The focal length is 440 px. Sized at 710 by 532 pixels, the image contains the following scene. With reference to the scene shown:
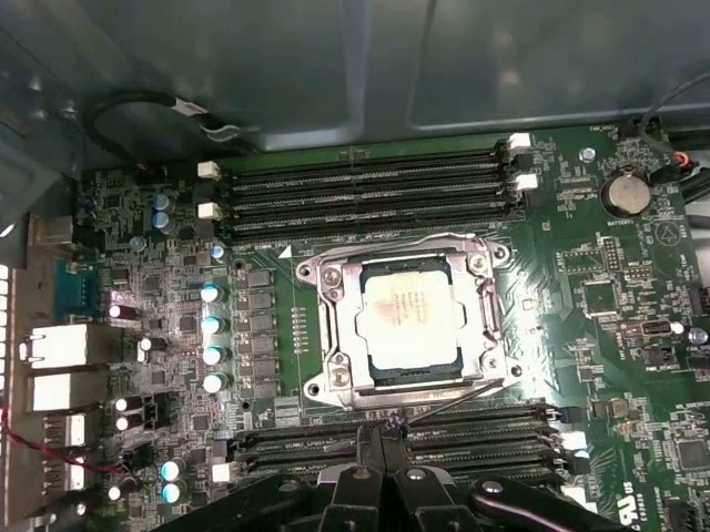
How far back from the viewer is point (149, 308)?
0.705ft

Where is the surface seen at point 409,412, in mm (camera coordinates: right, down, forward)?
(26, 65, 203)

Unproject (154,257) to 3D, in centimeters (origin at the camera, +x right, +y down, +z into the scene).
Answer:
(-10.0, -0.7, 21.9)

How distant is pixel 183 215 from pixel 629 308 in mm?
226

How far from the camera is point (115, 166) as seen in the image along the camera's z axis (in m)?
0.226

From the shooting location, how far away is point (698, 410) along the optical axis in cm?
20.3

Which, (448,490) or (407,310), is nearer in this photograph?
(448,490)

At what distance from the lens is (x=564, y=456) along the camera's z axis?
0.187m

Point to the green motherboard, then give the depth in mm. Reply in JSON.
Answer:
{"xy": [621, 321], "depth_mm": 211}

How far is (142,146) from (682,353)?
276mm

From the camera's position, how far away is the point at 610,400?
0.204 m

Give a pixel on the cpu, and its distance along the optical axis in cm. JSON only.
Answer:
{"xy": [411, 319], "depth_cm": 20.5}

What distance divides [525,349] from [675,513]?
0.096m

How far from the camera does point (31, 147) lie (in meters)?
0.160

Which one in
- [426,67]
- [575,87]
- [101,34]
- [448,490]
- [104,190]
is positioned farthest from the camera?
[104,190]

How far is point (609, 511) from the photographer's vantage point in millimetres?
197

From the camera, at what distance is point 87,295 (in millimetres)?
212

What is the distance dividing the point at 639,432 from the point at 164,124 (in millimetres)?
258
